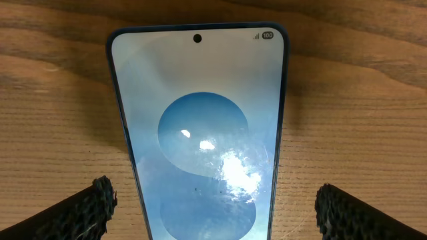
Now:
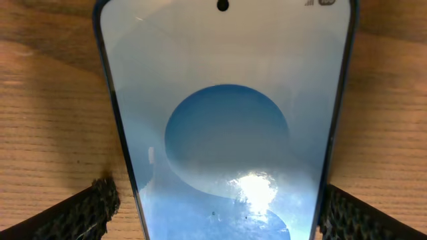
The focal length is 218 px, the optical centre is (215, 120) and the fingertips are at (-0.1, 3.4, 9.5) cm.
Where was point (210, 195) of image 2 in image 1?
[193, 174]
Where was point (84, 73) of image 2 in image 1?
[96, 83]
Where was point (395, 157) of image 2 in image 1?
[331, 143]
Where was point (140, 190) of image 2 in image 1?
[139, 172]
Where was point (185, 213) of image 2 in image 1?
[174, 189]
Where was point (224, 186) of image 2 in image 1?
[203, 167]
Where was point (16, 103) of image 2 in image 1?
[42, 106]
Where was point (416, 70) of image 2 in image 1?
[338, 80]
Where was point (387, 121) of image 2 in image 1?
[322, 116]
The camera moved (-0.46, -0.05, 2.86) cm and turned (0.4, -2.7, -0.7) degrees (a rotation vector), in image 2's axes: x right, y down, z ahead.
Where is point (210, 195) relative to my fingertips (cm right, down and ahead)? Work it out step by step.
Same point in image 1: (193, 174)
Lens distortion: small
Corrected for the turn = (193, 174) rotated by (-0.4, 2.7, 0.7) degrees = (203, 175)
Parallax in y = 175 - 195 = -20 px
Pixels from centre = 175 - 120 = 55 px
Depth = (focal length * move down - pixels from centre * move ahead) / parallax = (218 * (-0.05) - 55 * 2.86) / (-20) = (-10.9 - 157.3) / (-20) = -168.2 / (-20) = 8.4 cm
Right of the camera = (x - centre x) * depth / focal length = (210 - 215) * 8.4 / 218 = -0.2 cm
Down from the camera = (y - centre y) * depth / focal length = (195 - 120) * 8.4 / 218 = 2.9 cm
From the fingertips = (right, down, depth) - fingertips = (-0.2, 2.9, 8.4) - (-0.1, 3.4, 9.5) = (-0.1, -0.5, -1.1) cm
Between the fingers? yes
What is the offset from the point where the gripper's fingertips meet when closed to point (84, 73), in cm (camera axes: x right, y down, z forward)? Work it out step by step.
Same point in image 1: (96, 83)
Lens distortion: small
Corrected for the turn = (96, 83) rotated by (-0.4, 2.7, 0.7) degrees = (110, 84)
Parallax in x = 110 - 84 = 26 px
Pixels from centre = 110 - 215 = -105 px
Depth = (focal length * move right - pixels from centre * move ahead) / parallax = (218 * (-0.46) - (-105) * 2.86) / 26 = (-100.28 - (-300.3)) / 26 = 200.02 / 26 = 7.7 cm
Right of the camera = (x - centre x) * depth / focal length = (84 - 215) * 7.7 / 218 = -4.6 cm
Down from the camera = (y - centre y) * depth / focal length = (73 - 120) * 7.7 / 218 = -1.7 cm
From the fingertips = (right, down, depth) - fingertips = (-4.6, -1.7, 7.7) - (-0.1, 3.4, 9.5) = (-4.5, -5.1, -1.8) cm
Between the fingers? no
